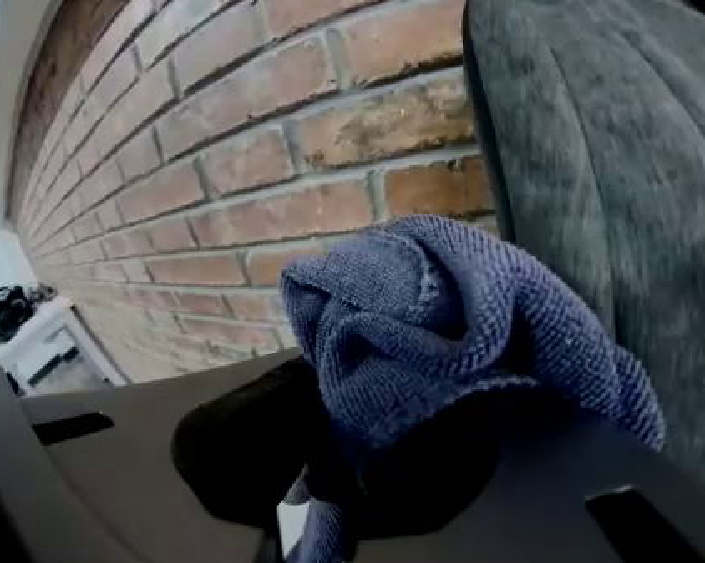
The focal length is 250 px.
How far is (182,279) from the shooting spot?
1.170 feet

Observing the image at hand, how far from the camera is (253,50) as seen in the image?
0.150 m

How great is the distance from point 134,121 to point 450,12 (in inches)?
14.71

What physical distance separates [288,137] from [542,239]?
202 millimetres

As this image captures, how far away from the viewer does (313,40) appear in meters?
0.138

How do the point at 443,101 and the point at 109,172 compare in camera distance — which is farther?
the point at 109,172

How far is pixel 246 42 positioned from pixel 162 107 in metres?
0.137

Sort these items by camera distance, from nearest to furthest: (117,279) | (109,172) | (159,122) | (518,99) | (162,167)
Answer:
1. (518,99)
2. (159,122)
3. (162,167)
4. (109,172)
5. (117,279)

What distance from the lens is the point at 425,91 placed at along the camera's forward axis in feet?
0.475

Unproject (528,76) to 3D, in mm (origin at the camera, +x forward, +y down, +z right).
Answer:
(52, -59, 55)

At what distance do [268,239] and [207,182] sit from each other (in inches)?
3.75

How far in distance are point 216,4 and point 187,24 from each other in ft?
0.136

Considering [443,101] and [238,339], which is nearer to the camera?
[443,101]

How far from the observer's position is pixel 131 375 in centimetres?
98.0

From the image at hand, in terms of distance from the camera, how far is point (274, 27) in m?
0.135

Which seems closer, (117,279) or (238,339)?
(238,339)

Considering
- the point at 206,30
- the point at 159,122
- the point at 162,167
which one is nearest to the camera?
the point at 206,30

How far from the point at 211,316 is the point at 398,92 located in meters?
0.407

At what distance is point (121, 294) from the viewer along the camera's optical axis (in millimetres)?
495

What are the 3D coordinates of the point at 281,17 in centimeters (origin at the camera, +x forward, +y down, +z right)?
(12.9, -20.8, -5.7)

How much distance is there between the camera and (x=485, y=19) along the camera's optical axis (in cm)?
5.9

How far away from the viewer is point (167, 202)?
275 mm

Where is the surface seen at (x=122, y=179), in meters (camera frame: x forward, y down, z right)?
(0.280, -0.137, -0.352)
